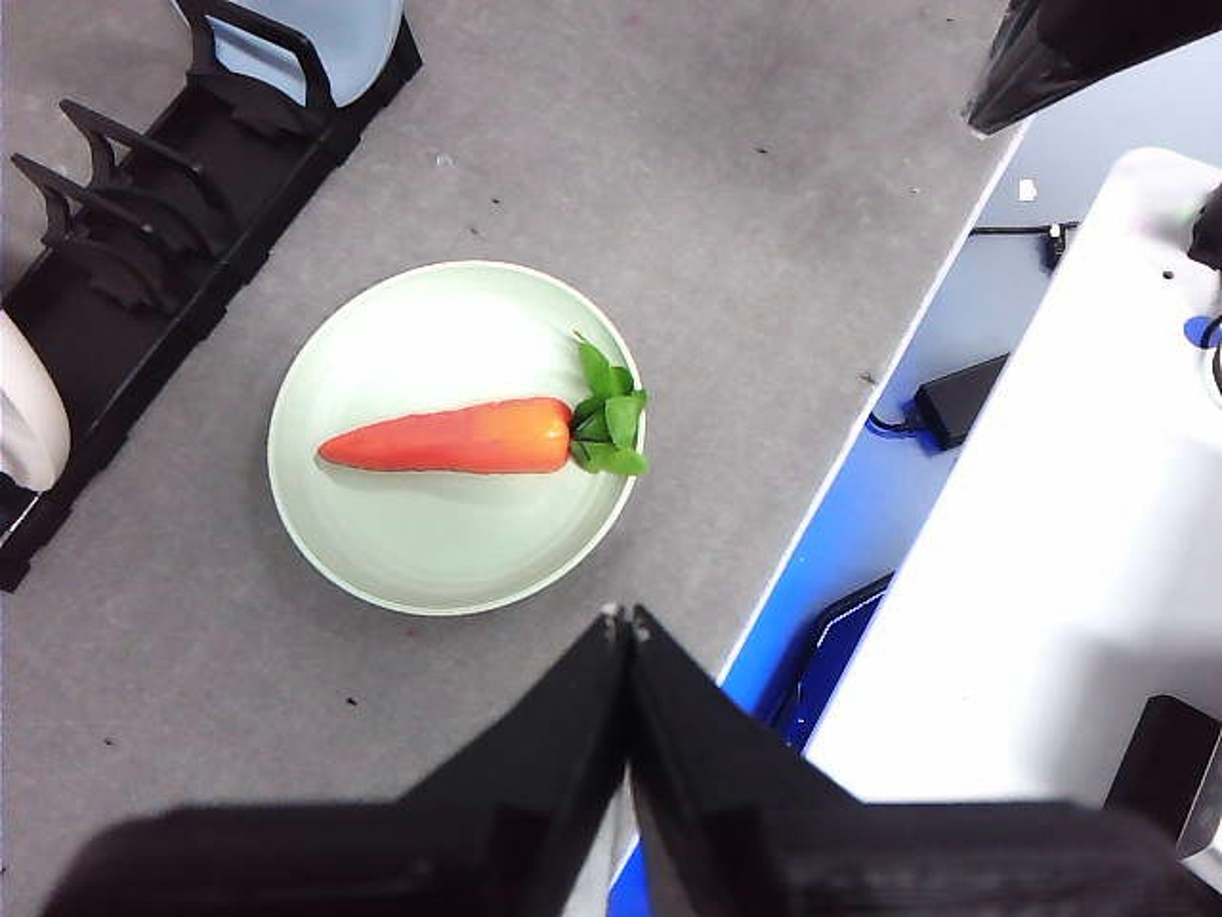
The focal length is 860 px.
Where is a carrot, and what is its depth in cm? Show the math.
Pixel: (499, 438)
Endpoints: (337, 435), (569, 435)
Size in the image = 569 - 337 = 232 px
True size ≈ 12.8 cm
Depth = focal length × true size / size in the image = 860 × 12.8 / 232 = 47.4 cm
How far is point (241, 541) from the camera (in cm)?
46.8
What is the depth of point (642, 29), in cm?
56.0
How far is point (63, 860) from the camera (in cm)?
42.1
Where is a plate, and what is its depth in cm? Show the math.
Pixel: (461, 333)
Endpoints: (453, 262), (453, 614)
Size in the image = 614 - 262 = 352 px
True size ≈ 19.6 cm
Depth = focal length × true size / size in the image = 860 × 19.6 / 352 = 47.9 cm
